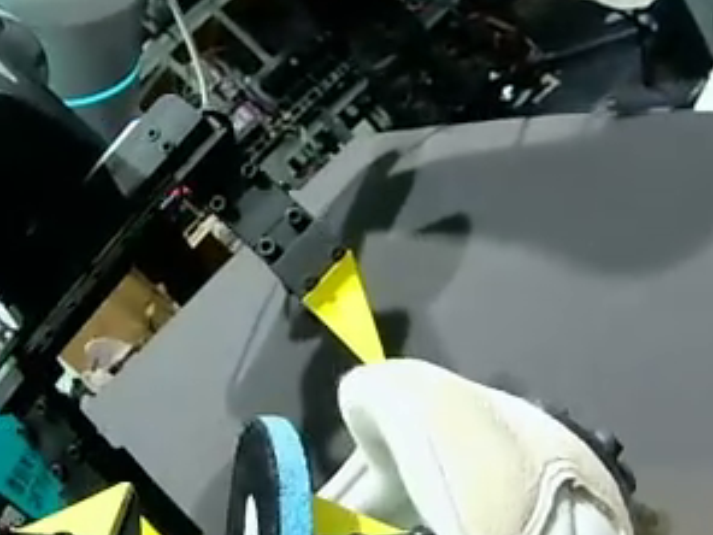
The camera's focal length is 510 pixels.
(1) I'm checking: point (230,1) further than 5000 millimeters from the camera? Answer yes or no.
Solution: no
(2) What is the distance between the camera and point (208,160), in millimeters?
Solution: 149 millimeters
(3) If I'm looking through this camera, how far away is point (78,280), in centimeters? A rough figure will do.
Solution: 15 centimeters
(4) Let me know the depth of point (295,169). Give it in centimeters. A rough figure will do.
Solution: 231 centimeters
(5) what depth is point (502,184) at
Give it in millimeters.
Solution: 391 millimeters
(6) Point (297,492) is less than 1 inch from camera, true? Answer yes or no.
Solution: no
